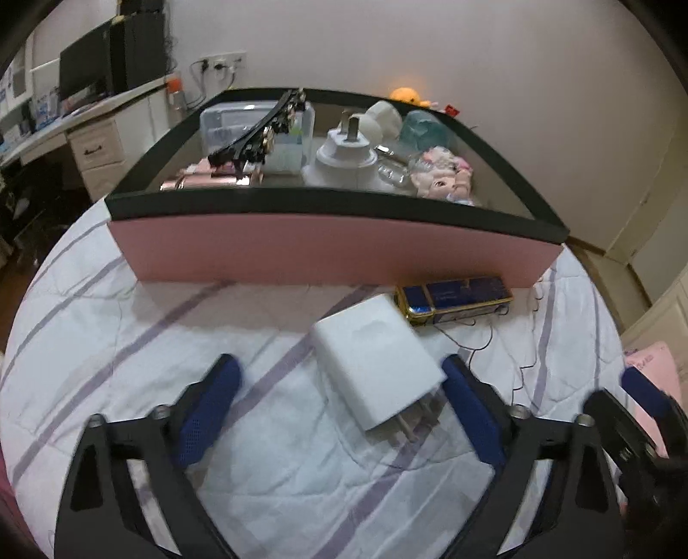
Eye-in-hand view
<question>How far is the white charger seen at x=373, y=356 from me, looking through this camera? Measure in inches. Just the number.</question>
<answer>4.0</answer>
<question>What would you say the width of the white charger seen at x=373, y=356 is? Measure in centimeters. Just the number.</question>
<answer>4.1</answer>
